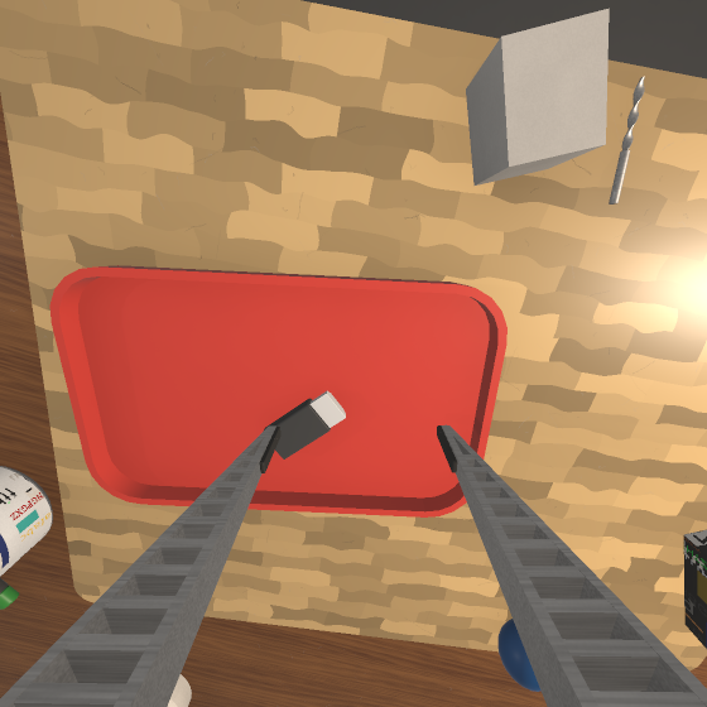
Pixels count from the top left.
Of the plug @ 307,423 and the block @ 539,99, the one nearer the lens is the block.
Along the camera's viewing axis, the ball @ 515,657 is 0.244 meters out.
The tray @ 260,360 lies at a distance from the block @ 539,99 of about 0.185 meters.
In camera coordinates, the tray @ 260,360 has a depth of 0.203 meters.
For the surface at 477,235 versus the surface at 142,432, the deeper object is the surface at 142,432.
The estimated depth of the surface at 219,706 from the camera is 0.319 meters.
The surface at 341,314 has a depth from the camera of 0.194 meters.
